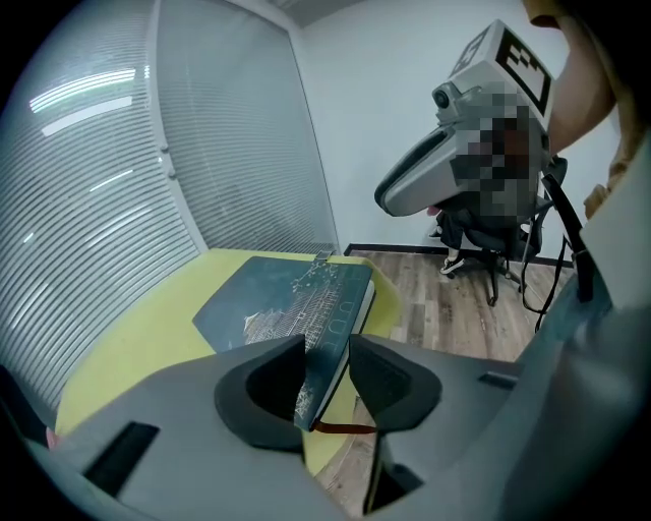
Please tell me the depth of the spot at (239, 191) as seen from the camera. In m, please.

0.619m

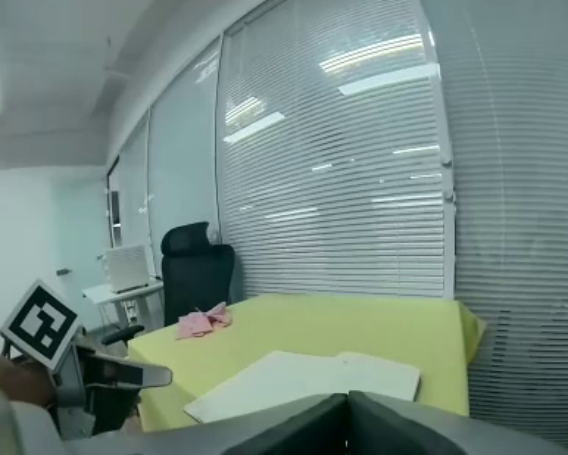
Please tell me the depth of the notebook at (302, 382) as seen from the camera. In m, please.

0.271m

